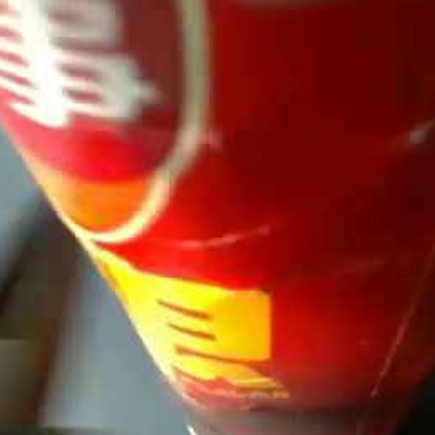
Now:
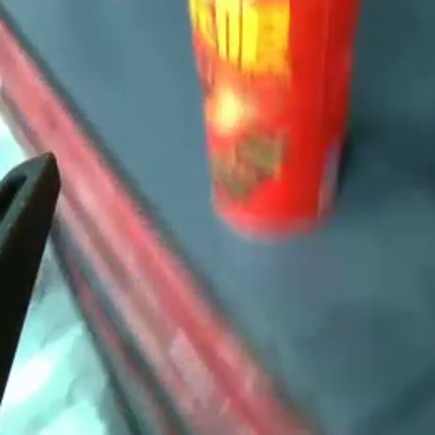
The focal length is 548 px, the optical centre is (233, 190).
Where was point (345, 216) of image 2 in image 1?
out of view
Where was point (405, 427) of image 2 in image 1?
out of view
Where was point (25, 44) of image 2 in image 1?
out of view
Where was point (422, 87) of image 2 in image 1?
out of view
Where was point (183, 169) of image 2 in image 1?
out of view
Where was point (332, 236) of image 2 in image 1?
out of view
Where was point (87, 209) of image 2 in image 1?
out of view
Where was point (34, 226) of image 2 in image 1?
on the gripper
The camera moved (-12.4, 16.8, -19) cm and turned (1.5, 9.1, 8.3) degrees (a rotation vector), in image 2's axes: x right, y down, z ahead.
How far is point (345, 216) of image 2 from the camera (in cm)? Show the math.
Same point in image 1: out of view, so can't triangulate
Estimated depth: about 29.1 cm
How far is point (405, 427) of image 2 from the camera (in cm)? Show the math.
Same point in image 1: out of view, so can't triangulate
Estimated depth: about 22.2 cm
